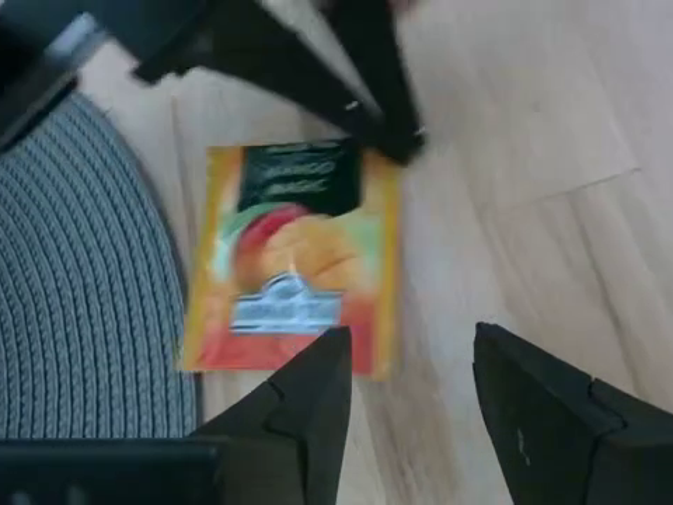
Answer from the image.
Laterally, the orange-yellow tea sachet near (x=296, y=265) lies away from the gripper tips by 3.2 cm left.
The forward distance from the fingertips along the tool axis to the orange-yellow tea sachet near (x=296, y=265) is 3.6 cm.
